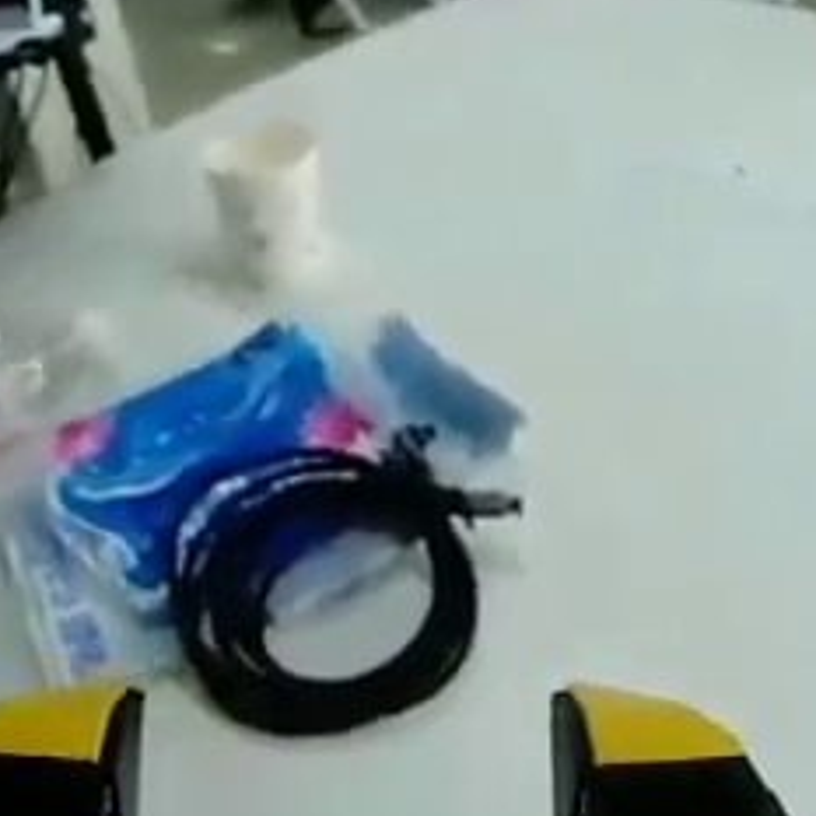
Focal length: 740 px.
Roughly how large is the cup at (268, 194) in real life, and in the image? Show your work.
Real size ≈ 9.5 cm
Edges: (255, 132), (288, 282)
Apparent size = √((288 - 255)² + (282 - 132)²) = 154 px
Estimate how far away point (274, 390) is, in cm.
30.4
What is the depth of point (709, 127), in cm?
52.4
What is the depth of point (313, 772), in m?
0.212
